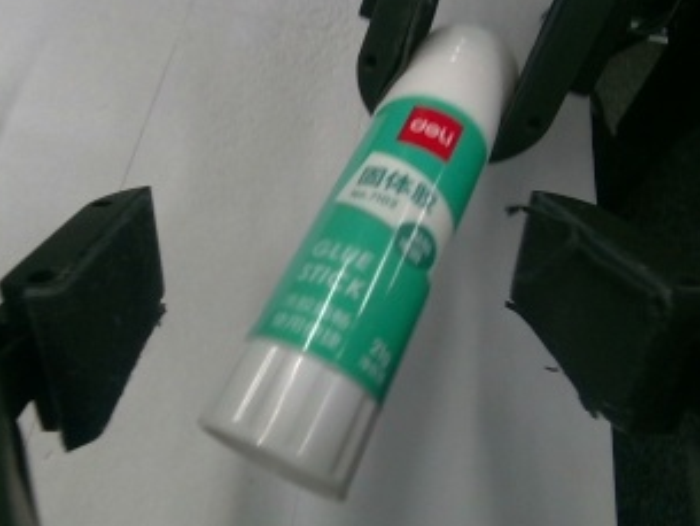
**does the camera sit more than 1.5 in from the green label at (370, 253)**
Yes.

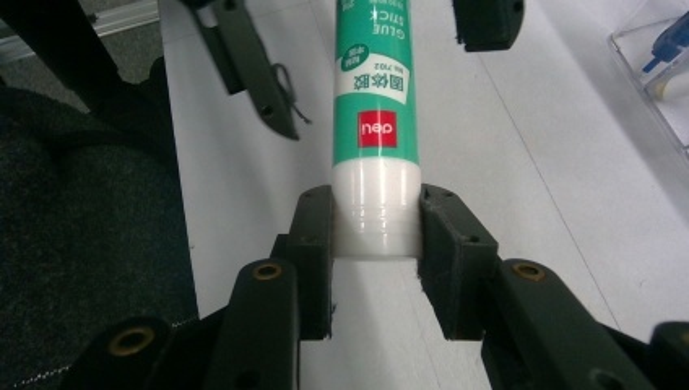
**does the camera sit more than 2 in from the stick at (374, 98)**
Yes.

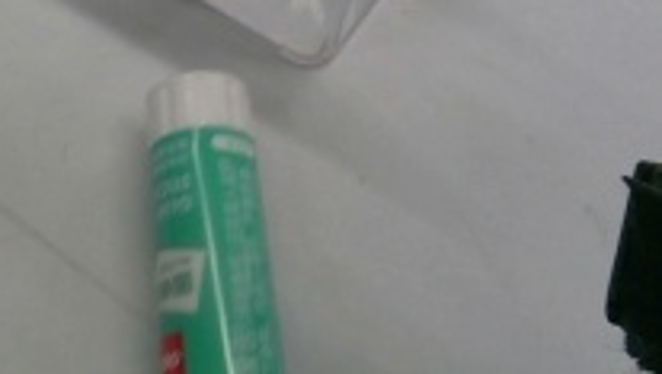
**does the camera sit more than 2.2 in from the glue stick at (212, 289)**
Yes.

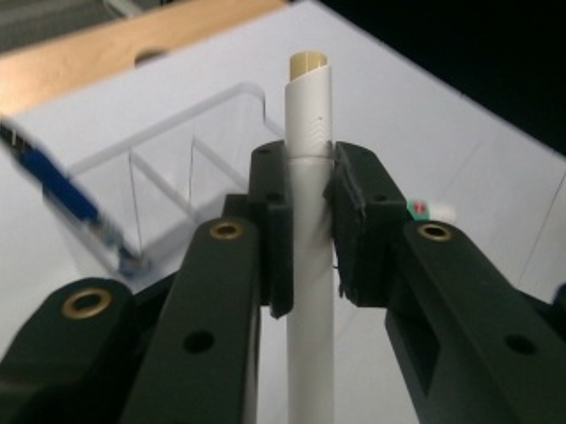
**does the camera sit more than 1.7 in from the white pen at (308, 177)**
Yes.

